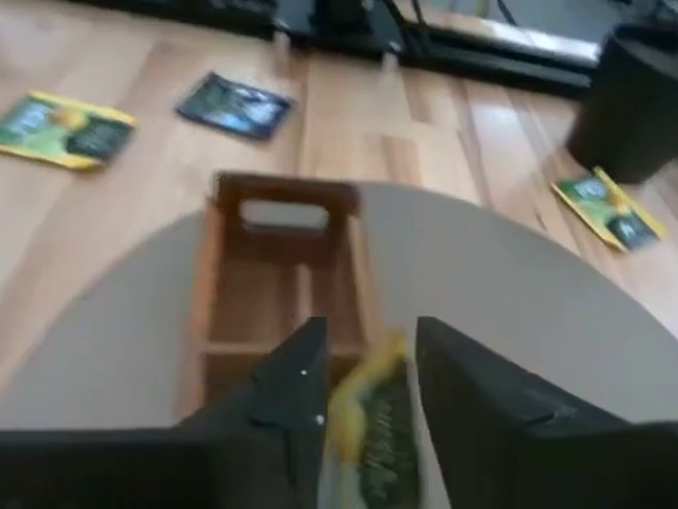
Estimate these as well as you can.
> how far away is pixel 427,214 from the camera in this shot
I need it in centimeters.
32.4
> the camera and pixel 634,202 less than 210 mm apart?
no
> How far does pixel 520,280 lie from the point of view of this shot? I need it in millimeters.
298
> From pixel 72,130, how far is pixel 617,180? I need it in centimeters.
43.1
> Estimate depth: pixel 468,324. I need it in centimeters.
26.6
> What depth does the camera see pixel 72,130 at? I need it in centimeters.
30.1
